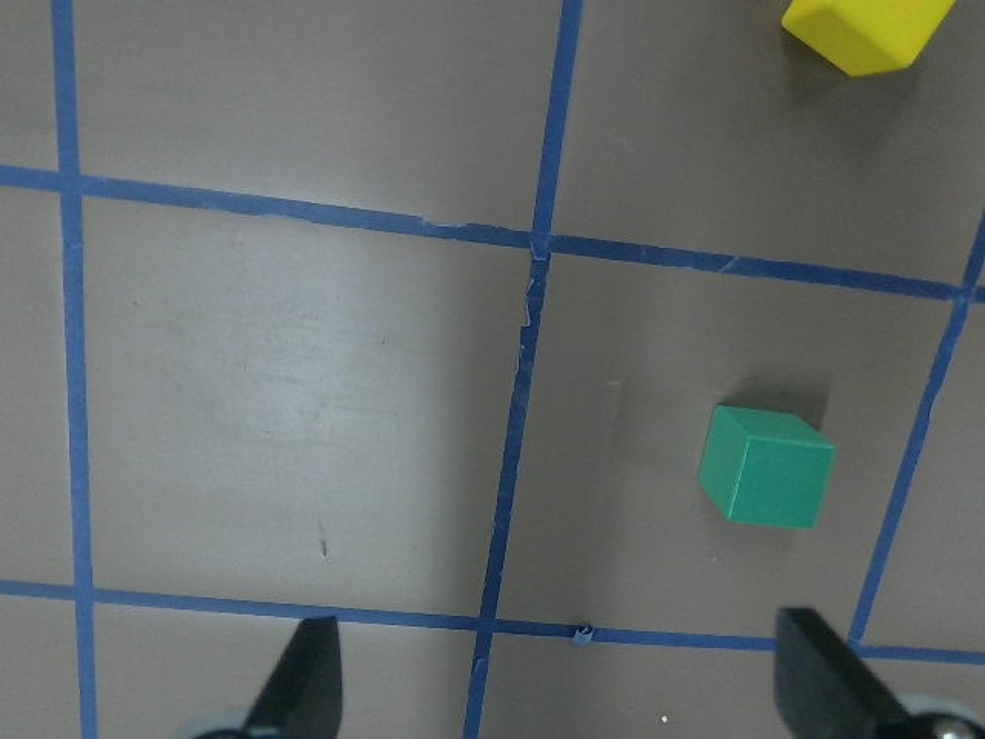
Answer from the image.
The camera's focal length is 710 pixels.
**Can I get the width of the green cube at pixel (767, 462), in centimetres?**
It measures about 6.8 cm.

